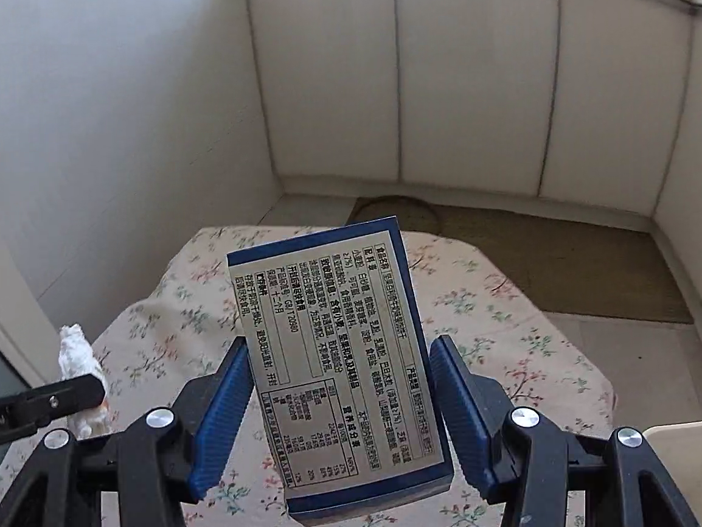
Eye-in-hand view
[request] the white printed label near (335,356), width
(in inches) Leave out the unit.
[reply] 2.0
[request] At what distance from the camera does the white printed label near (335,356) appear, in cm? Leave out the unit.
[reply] 11.1
